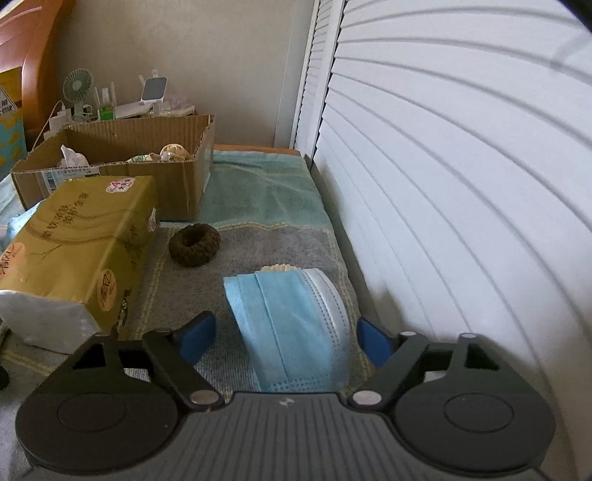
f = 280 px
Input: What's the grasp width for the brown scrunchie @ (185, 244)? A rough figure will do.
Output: Around 4 cm, I'd say.
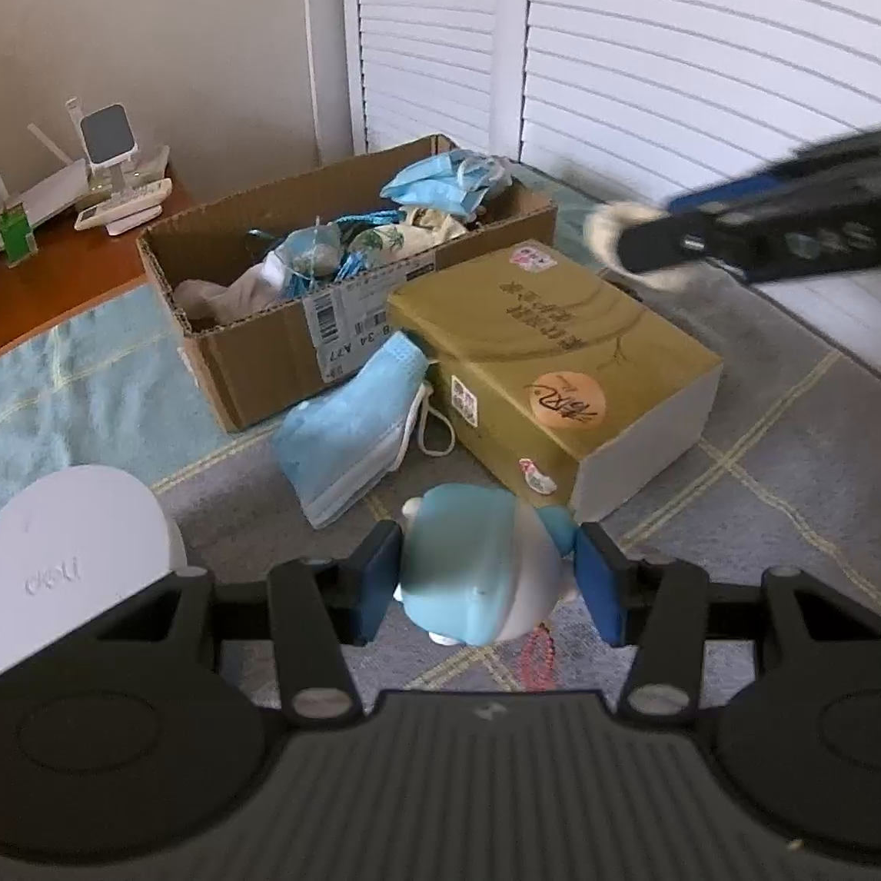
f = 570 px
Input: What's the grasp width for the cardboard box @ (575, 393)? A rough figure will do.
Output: Around 11 cm, I'd say.
